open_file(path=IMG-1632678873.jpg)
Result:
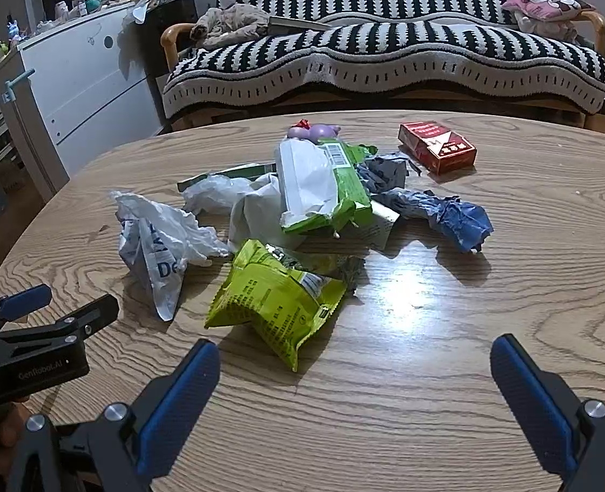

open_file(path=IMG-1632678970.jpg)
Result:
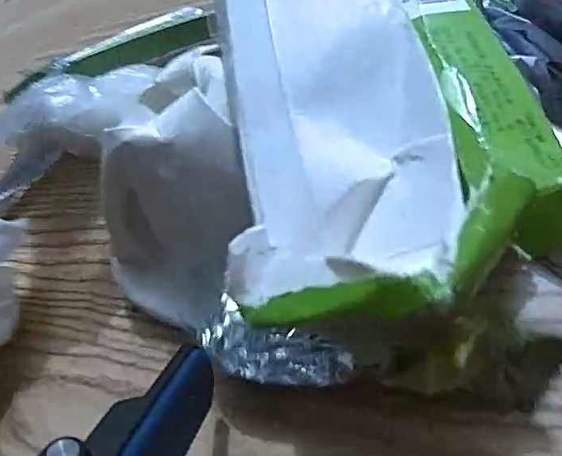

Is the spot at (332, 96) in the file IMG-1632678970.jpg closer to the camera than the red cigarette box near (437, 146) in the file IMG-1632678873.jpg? yes
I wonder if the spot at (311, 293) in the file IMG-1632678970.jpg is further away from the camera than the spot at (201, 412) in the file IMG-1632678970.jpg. no
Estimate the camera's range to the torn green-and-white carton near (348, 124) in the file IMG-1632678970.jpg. about 94 mm
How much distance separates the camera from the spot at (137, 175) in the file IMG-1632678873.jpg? about 499 mm
